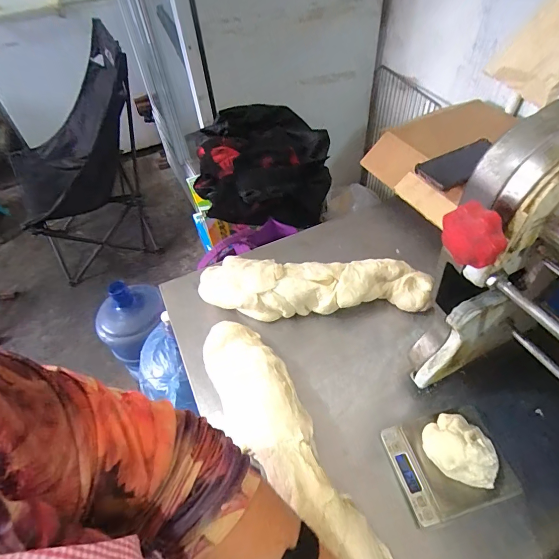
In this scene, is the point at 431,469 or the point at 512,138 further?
the point at 431,469

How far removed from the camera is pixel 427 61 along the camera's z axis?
101.3 centimetres

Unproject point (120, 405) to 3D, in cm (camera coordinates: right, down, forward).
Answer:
(-11.0, 8.7, 25.5)

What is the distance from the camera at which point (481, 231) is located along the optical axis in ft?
0.79

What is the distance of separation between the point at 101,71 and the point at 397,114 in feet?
3.96

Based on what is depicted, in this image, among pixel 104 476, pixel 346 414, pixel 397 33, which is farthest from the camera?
pixel 397 33

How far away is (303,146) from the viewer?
103.5cm

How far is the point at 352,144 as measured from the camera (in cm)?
131.5

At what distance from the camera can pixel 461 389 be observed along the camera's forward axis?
1.648 ft

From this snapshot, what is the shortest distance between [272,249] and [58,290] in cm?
146.0

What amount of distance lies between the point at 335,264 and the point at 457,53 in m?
0.73

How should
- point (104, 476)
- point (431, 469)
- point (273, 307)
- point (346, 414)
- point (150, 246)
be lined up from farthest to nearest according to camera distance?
point (150, 246) → point (273, 307) → point (346, 414) → point (431, 469) → point (104, 476)

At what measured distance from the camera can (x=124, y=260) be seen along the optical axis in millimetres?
1808

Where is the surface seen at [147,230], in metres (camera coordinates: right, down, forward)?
(-0.700, -0.260, 1.961)

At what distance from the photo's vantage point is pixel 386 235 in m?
0.69

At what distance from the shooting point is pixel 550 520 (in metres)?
0.41

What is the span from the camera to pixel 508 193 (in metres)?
0.25

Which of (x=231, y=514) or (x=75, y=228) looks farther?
(x=75, y=228)

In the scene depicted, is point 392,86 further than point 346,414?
Yes

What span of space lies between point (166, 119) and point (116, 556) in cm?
171.0

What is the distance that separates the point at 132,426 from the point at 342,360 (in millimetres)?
344

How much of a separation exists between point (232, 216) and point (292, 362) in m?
0.53

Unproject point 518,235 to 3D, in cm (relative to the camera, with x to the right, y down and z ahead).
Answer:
(16.7, -3.1, 25.8)
